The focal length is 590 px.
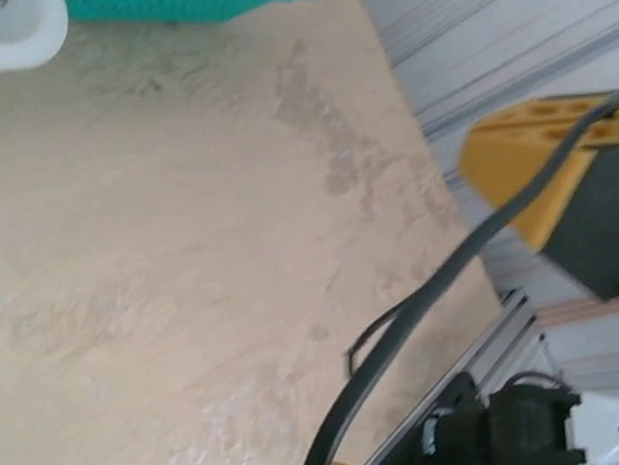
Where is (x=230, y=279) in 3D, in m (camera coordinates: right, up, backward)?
(-0.065, -0.039, -0.476)

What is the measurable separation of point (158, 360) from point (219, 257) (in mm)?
103

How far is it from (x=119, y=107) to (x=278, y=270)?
0.187m

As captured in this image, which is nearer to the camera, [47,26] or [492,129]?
[492,129]

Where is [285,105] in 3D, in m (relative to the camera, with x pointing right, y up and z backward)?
(-0.024, 0.125, -0.592)

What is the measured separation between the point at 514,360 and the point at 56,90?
61.3cm

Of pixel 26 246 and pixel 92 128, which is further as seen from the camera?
pixel 92 128

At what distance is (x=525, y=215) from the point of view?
0.618ft

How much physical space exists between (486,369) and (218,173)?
410 millimetres

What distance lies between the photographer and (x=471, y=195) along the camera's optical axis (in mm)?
815

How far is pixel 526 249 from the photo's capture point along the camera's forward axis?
31.47 inches

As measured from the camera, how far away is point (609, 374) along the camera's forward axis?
0.782m

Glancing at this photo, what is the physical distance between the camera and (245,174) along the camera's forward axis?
20.66 inches

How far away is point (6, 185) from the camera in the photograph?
376mm

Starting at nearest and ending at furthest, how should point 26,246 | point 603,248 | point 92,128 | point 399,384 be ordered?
point 603,248, point 26,246, point 92,128, point 399,384

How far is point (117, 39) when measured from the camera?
475mm

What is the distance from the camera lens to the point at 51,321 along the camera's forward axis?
0.367 m

